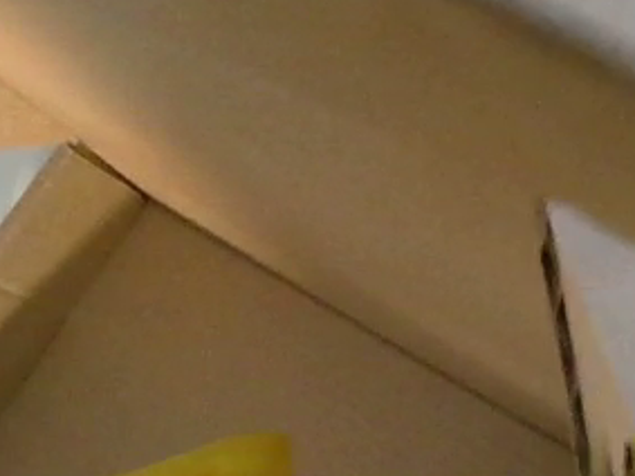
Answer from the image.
**Question:** Assess if pixel [164, 369] is at a larger distance from the camera than pixel [597, 277].
**Answer:** Yes

**Question:** I want to know how far pixel [243, 297] is from the camera.
**Answer:** 11.4 inches

**Question:** Find the distance between pixel [14, 447] and the camera.
**Answer:** 12.1 inches

**Question:** Find the distance between pixel [164, 369] and pixel [281, 427].
**Answer:** 1.8 inches

**Question:** Can you tell how much farther the camera is from pixel [281, 427] than from pixel [247, 461]?
**Answer:** 7.2 inches

**Question:** Give me the depth of pixel [50, 319].
**Answer:** 12.2 inches

